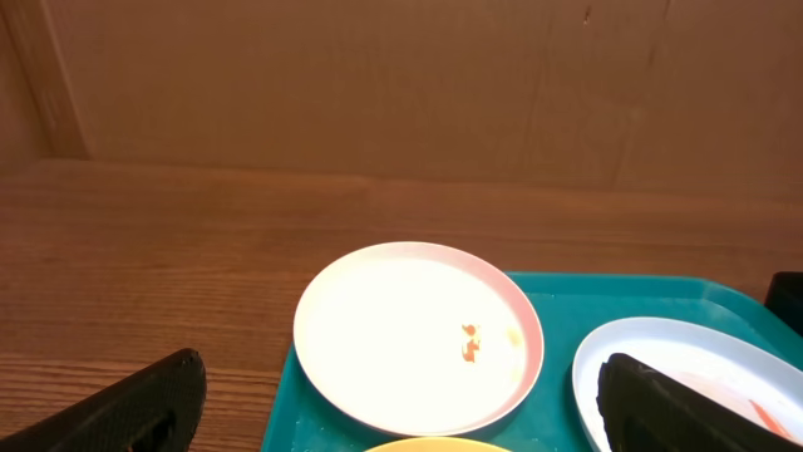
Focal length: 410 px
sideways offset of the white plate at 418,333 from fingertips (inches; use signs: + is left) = -0.5
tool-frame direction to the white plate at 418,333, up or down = down
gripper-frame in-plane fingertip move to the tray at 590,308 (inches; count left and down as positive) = [-6.8, 6.4]
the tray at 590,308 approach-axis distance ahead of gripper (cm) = 23.6
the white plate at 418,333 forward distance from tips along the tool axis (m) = 0.185
